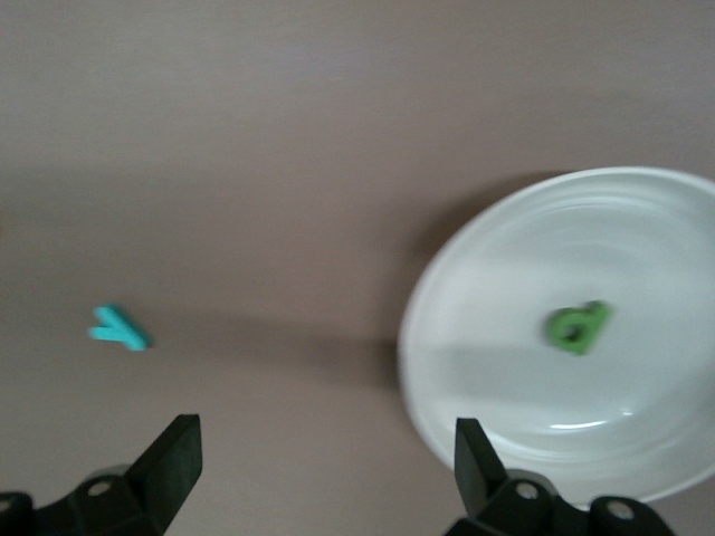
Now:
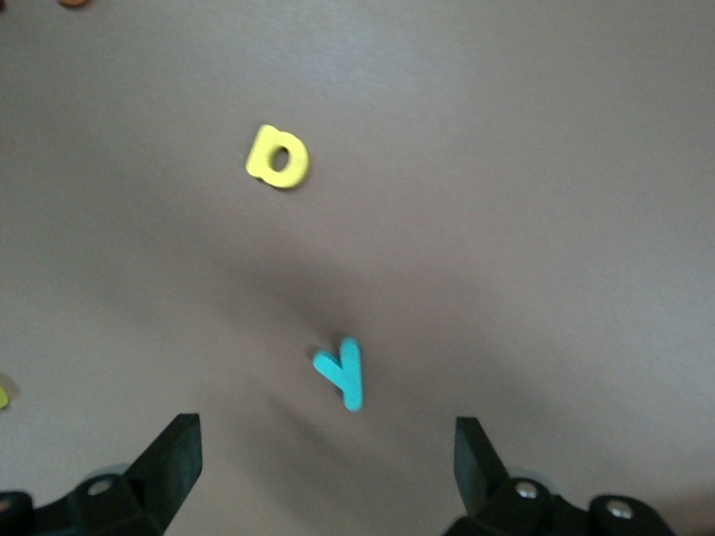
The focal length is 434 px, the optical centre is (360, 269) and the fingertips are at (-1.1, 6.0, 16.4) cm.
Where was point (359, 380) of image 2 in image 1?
[130, 328]
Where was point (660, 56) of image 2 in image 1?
out of view
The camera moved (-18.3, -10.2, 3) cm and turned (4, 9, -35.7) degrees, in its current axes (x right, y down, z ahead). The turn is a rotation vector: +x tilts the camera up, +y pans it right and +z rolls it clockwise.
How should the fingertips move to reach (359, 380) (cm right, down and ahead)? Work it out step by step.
Match in image 1: (130, 328)
Lens distortion: small
Corrected for the turn = (130, 328) rotated by (-4, -9, 35.7) degrees = (38, 181)
Shift in x = 38 - 359 = -321 px
Pixels from centre = 38 - 360 = -322 px
Depth = (focal length · move right - pixels from centre · move ahead) / shift = (434 · (-18.3) - (-322) · 3) / (-321) = (-7942.2 - (-966)) / (-321) = -6976.2 / (-321) = 21.7 cm
Right of the camera = (x - centre x) · depth / focal length = (359 - 360) · 21.7 / 434 = 0.0 cm
Down from the camera = (y - centre y) · depth / focal length = (380 - 269) · 21.7 / 434 = 5.5 cm
Offset = (right, down, depth) - fingertips = (0.0, 5.5, 21.7) - (-1.1, 6.0, 16.4) = (1.1, -0.5, 5.3) cm
Between the fingers? no
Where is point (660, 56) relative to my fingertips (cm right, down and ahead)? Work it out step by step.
Match in image 1: out of view, so can't triangulate
Depth ≈ 18.4 cm
Right of the camera ≈ 12.9 cm
Down from the camera ≈ -9.2 cm
Offset = (right, down, depth) - fingertips = (12.9, -9.2, 18.4) - (-1.1, 6.0, 16.4) = (14.0, -15.2, 2.0) cm
Between the fingers? no
